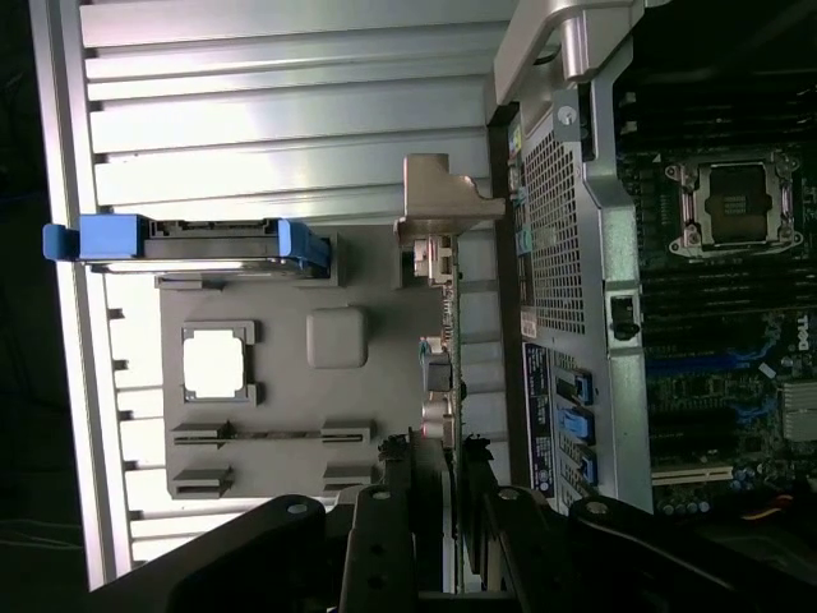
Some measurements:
To grasp the square metal CPU socket located at <213, 345>, the gripper must open about 0.048m.
